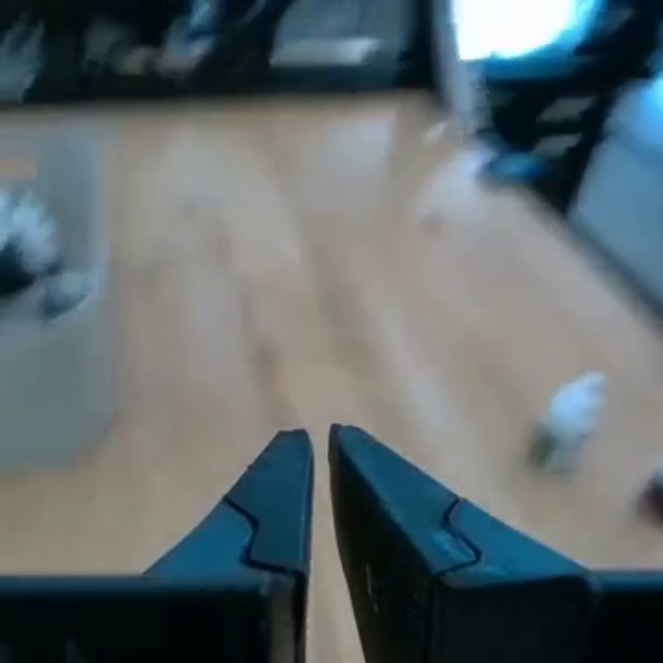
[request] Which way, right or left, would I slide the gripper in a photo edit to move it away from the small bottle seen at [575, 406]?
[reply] Left.
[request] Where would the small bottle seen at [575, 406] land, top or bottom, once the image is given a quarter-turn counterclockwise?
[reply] Top.
